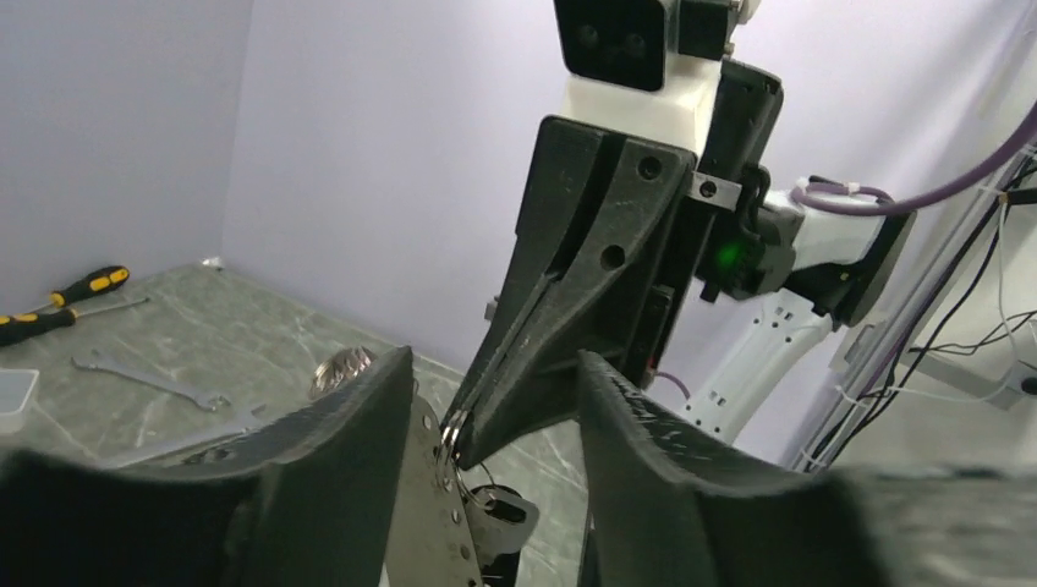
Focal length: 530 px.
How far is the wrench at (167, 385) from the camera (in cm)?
58.1
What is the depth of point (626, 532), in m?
0.077
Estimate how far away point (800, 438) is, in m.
0.784
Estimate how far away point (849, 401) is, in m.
0.729
